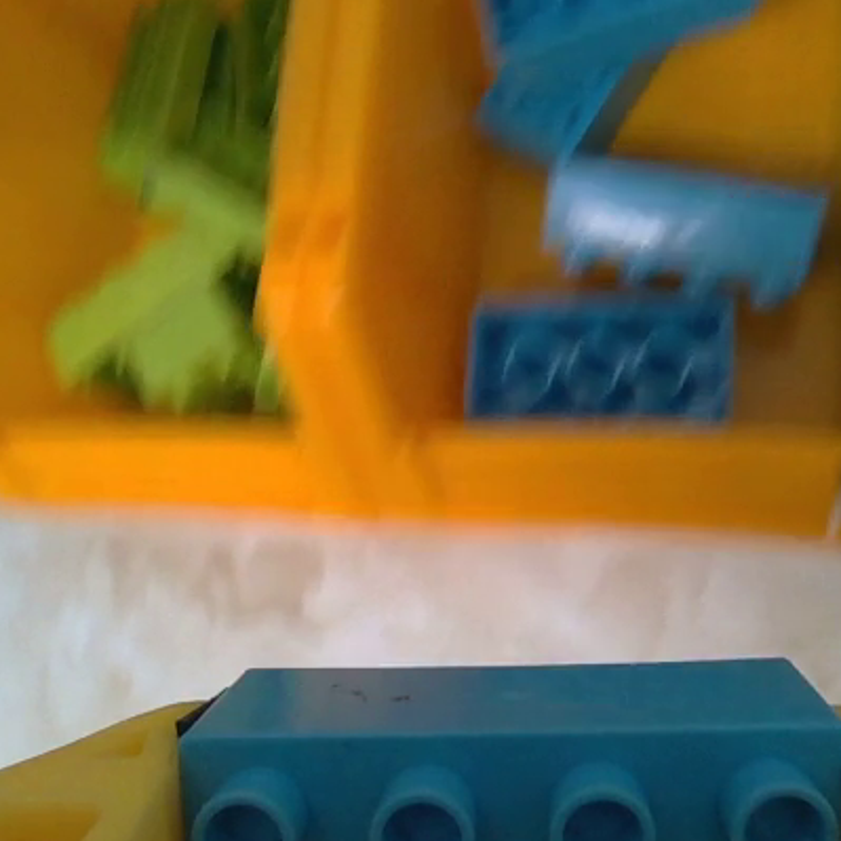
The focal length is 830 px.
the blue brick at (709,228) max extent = 6 cm
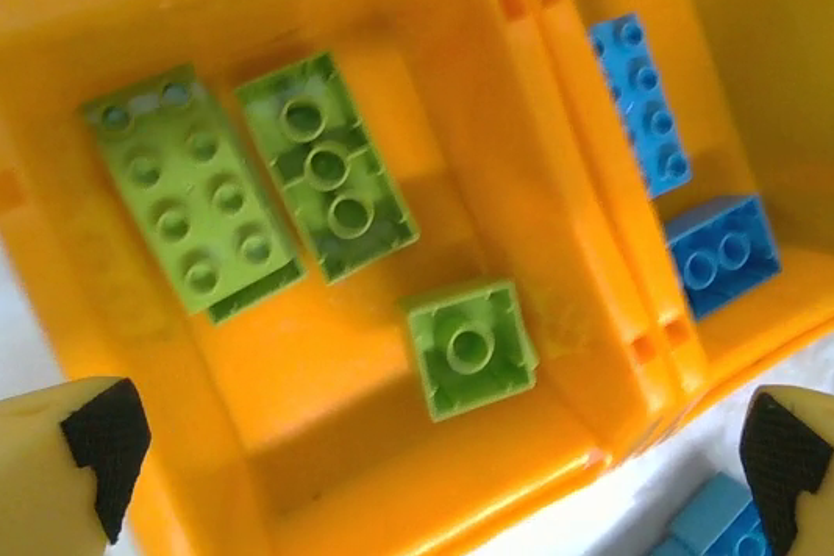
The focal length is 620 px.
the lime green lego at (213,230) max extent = 7 cm
